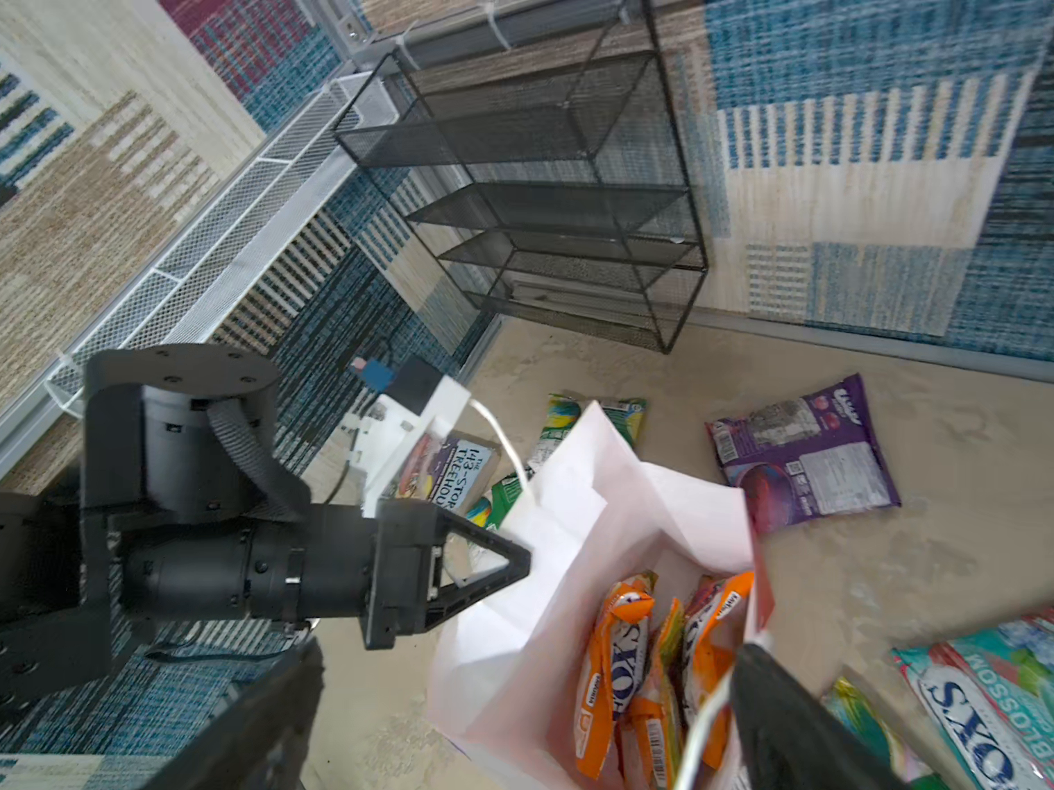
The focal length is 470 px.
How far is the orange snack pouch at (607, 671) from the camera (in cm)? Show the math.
True span ≈ 4.8 cm
Edge pixels: (583, 665), (641, 680)
Span in pixels = √((641 - 583)² + (680 - 665)²) = 60 px
Depth = focal length · true span / span in pixels = 470 · 4.8 / 60 = 37.6 cm
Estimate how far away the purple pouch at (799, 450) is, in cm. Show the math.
True span ≈ 11.6 cm
Edge pixels: (783, 401), (821, 515)
Span in pixels = √((821 - 783)² + (515 - 401)²) = 120 px
Depth = focal length · true span / span in pixels = 470 · 11.6 / 120 = 45.4 cm
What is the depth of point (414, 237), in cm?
74.1
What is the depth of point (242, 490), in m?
0.207
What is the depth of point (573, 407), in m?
0.622
